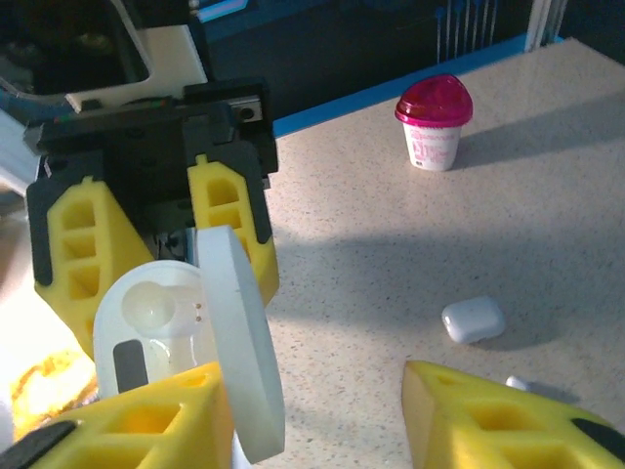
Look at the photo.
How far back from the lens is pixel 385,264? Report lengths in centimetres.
About 48.3 cm
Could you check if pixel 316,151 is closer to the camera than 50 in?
Yes
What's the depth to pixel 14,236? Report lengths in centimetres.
About 68.4 cm
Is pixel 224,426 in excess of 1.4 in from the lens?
Yes
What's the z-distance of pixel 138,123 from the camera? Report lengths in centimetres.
About 14.2 cm
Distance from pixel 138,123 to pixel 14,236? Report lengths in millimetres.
About 723 mm
